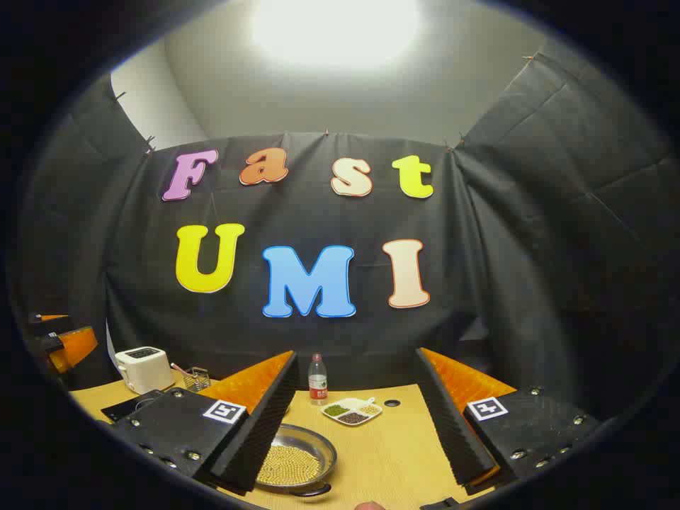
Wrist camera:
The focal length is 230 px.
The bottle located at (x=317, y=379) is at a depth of 633 mm.
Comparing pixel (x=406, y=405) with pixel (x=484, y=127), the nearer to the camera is pixel (x=406, y=405).
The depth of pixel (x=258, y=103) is 1754 mm.
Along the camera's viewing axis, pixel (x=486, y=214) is 785 mm out.
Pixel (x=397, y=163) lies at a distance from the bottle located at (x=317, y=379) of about 1097 mm.
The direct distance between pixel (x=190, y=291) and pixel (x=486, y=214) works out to 1281 mm.
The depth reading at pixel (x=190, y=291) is 796 mm.
